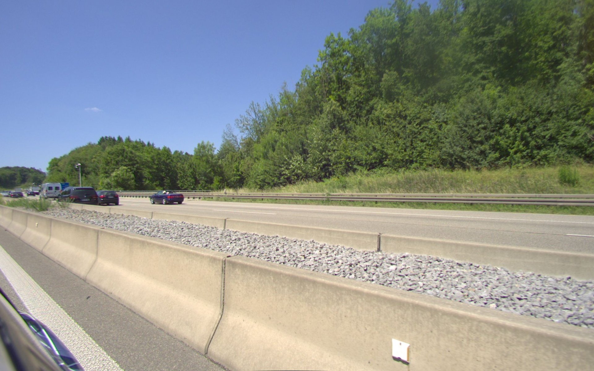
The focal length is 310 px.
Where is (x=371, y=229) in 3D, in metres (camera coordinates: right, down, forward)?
(2.59, 1.45, 10.12)

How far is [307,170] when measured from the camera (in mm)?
35306

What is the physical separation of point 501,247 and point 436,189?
49.6ft

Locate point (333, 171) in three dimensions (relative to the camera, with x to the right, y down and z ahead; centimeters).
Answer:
(459, -142, 3434)

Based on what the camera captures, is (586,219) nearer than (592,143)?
Yes

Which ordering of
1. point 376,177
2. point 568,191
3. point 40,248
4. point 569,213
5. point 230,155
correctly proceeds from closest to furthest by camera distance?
point 40,248 < point 569,213 < point 568,191 < point 376,177 < point 230,155

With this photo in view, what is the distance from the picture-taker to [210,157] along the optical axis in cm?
5433

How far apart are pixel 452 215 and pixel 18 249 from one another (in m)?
16.2

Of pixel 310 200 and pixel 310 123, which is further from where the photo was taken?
pixel 310 123

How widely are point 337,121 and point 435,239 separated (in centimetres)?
2866

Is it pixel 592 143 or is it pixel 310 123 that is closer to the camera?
pixel 592 143

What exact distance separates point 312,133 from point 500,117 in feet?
65.4

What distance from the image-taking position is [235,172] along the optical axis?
54.2 metres

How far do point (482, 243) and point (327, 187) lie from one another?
21.7 m

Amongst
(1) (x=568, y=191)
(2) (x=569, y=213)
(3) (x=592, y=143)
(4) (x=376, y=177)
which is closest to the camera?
(2) (x=569, y=213)

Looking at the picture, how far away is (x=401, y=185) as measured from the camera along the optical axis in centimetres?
2395

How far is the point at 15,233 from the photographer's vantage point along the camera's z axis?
33.4 feet

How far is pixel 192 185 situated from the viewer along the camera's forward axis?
50726 millimetres

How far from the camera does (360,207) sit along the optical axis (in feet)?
71.5

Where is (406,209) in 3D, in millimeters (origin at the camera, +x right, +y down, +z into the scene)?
(7207, 1509, 19407)

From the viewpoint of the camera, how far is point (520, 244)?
24.1 feet

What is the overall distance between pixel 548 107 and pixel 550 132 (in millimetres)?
2042

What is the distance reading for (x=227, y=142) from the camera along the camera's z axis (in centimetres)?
6844
